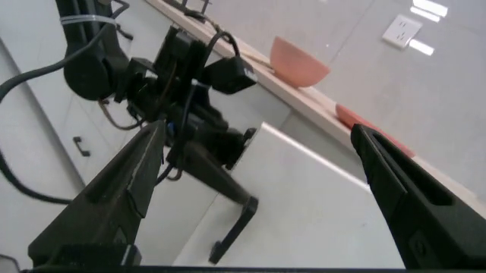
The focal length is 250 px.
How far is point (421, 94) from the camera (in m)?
0.811
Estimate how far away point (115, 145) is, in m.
0.791
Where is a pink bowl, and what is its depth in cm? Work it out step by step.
Location: (299, 69)
Edges: (271, 52), (318, 81)
Size in pixels = √((318 - 271)² + (81 - 52)²) = 55 px
Real size ≈ 12.3 cm
Distance from the camera = focal length × real size / size in pixels = 250 × 12.3 / 55 = 55.9 cm
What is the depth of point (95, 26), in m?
0.286
